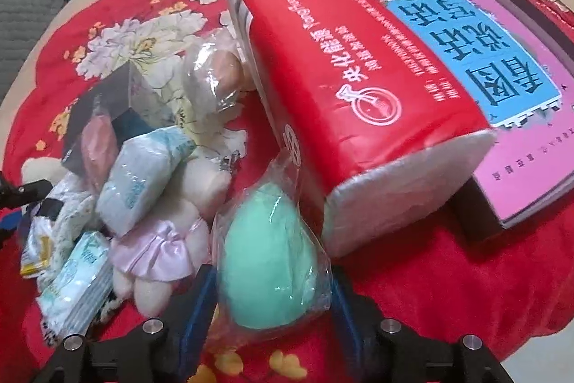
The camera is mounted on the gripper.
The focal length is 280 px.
is the bagged green sponge near x=269, y=256 thinner than 0.8 inches across
Reply YES or NO.
=> NO
length the bagged green sponge near x=269, y=256 please
(Unit: inches)
=> 2.3
